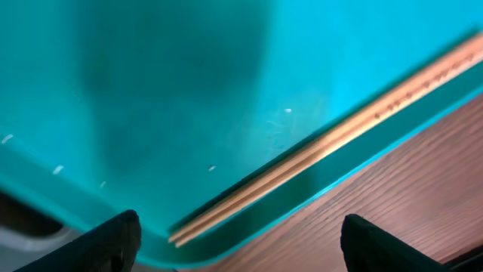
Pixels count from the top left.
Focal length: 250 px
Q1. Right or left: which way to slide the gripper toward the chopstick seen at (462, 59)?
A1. right

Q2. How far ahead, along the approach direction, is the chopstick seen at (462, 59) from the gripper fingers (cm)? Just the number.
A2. 8.0

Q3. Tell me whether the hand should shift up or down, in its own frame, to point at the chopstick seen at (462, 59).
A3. up

